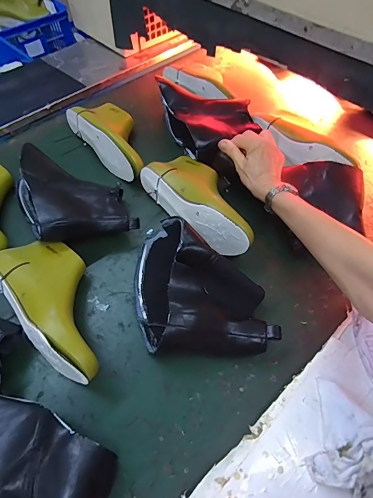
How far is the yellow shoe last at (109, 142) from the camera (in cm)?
69.2
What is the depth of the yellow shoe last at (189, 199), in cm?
58.5
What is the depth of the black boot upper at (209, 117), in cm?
70.1
